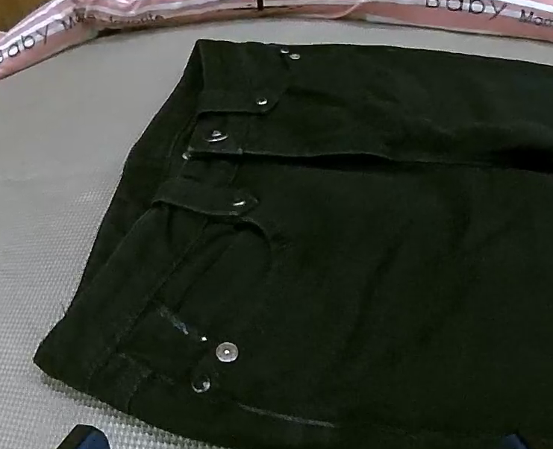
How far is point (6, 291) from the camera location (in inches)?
9.00

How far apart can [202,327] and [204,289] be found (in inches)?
0.79

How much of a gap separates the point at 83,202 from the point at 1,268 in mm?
68

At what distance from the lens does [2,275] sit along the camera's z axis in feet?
0.79

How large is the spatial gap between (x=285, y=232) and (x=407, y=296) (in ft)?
0.23

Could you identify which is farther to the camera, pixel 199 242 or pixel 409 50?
pixel 409 50

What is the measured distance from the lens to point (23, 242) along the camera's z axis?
25.9 cm

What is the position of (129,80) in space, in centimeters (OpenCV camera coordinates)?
(-14.6, -14.7, 42.7)

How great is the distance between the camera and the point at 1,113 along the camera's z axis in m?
0.43

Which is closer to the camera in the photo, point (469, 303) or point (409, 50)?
point (469, 303)

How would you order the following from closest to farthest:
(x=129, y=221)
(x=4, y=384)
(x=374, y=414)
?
(x=374, y=414) → (x=4, y=384) → (x=129, y=221)

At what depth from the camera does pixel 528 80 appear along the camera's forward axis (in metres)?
0.38

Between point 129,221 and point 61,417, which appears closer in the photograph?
point 61,417

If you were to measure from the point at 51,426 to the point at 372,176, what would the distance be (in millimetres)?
212

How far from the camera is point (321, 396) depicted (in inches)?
6.53

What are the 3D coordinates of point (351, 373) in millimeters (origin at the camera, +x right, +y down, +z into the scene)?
(29, 58, 172)

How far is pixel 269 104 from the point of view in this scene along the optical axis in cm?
32.0

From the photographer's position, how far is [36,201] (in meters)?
0.29

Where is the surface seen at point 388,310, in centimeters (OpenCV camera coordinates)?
(4.9, 3.7, 19.3)

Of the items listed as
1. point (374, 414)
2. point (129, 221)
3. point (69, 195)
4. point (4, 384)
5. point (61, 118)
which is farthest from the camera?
point (61, 118)

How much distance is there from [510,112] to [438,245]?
18.1 cm

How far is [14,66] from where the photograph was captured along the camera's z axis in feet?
1.73

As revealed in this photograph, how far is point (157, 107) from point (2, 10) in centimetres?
64.6
